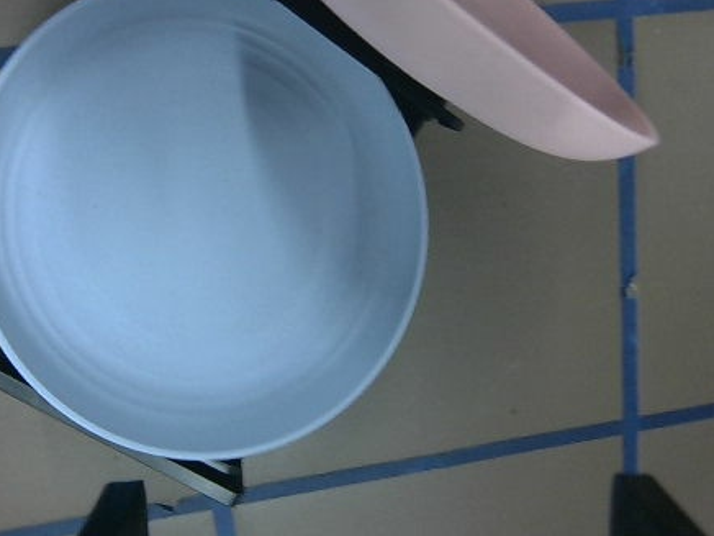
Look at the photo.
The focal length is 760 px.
**Is the surface at (279, 345) nearer to the camera than the surface at (624, 351), or the other way round?
1: the surface at (279, 345)
2: the surface at (624, 351)**
1: the surface at (279, 345)

